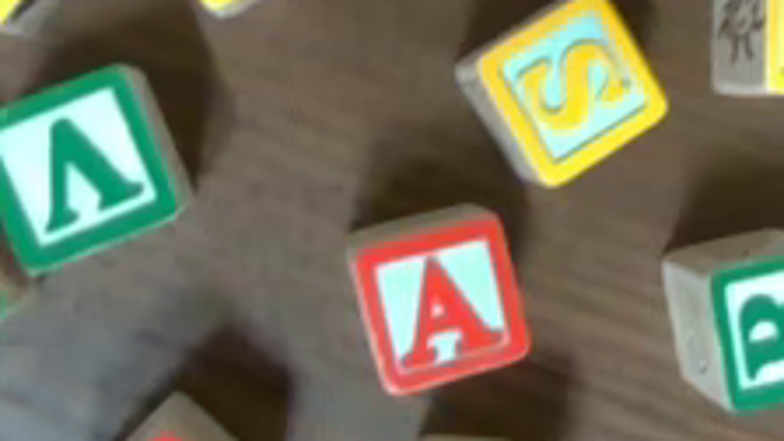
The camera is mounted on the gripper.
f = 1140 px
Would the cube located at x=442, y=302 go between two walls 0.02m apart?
No.
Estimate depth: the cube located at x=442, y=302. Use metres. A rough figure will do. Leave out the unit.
0.22
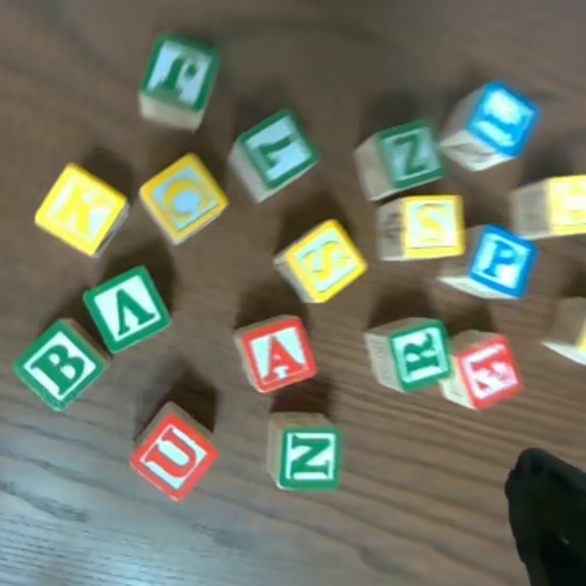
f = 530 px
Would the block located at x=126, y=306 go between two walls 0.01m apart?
No.
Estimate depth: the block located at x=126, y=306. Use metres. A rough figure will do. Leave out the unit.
0.24
